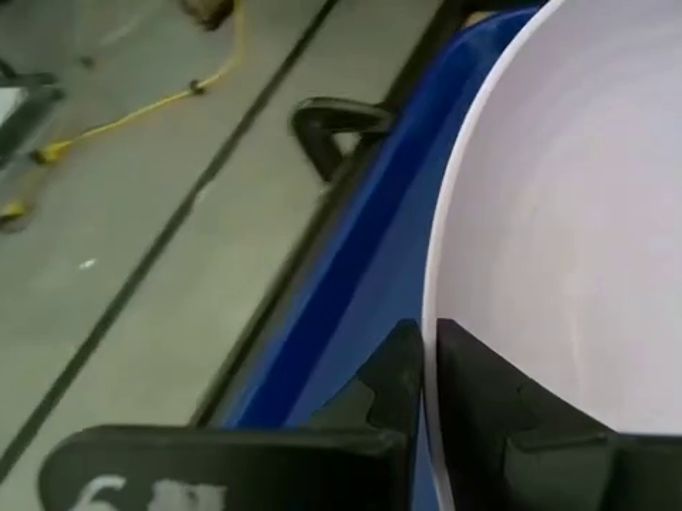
Distance of the spot at pixel (162,220) from camera < 100 centimetres? No
What distance is the spot at pixel (350,242) from the camera at, in cm? No need to be exact. Say it as you would aloud. Twenty-six centimetres
how far away is the spot at pixel (483,383) from the camera in this shot
I need it in cm. No need to be exact. Say it as you would aloud. Seven centimetres
From the camera's point of view, how much farther is the spot at pixel (26,359) than the spot at pixel (550,144), in cm? No need to be exact. Say it as you would aloud. One hundred eighty centimetres
Quick one: depth of the spot at pixel (6,136), in cm? No need to be exact. Say it as you would aloud. Two hundred ninety-six centimetres
Depth to the spot at pixel (7,227), please. I need it in cm. No need to be exact. Say it as you would aloud. Two hundred fifty-two centimetres
Distance between the spot at pixel (350,242) and the spot at pixel (7,227) please
I need it in cm. No need to be exact. Say it as you would aloud. Two hundred eighty-four centimetres
